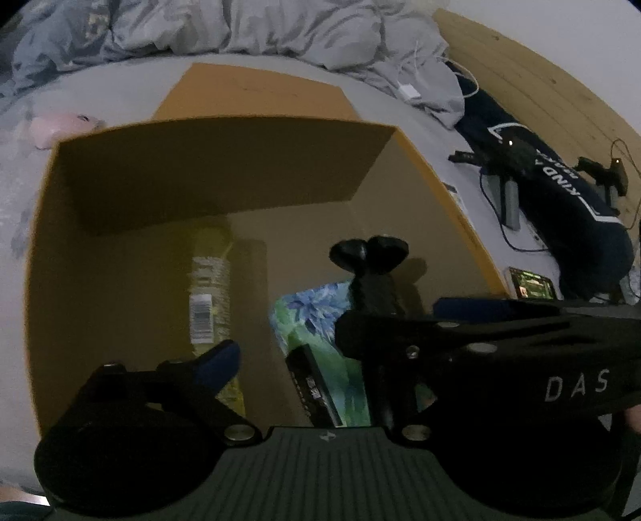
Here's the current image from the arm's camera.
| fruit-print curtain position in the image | No fruit-print curtain in view |
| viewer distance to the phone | 385mm |
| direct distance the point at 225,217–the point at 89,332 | 163mm |
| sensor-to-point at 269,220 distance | 286mm |
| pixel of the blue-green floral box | 316,320 |
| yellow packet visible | Y |
